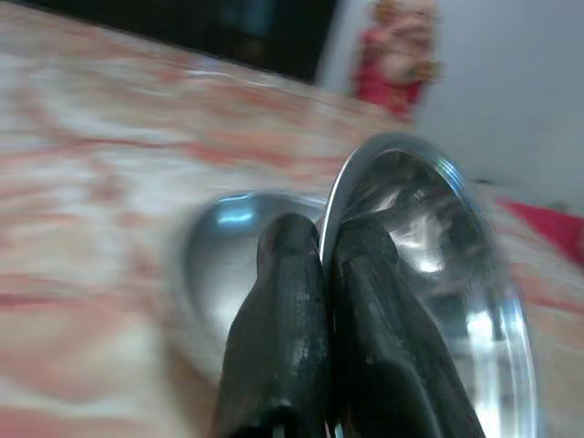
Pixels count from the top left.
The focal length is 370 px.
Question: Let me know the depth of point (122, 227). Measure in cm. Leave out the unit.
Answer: 27.3

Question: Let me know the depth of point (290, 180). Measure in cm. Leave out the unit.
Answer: 43.0

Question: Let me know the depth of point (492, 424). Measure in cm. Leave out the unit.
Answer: 15.7

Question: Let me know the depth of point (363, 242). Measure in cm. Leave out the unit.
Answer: 8.5

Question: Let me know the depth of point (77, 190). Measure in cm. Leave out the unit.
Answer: 29.7

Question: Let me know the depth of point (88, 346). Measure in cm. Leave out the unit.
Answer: 18.8

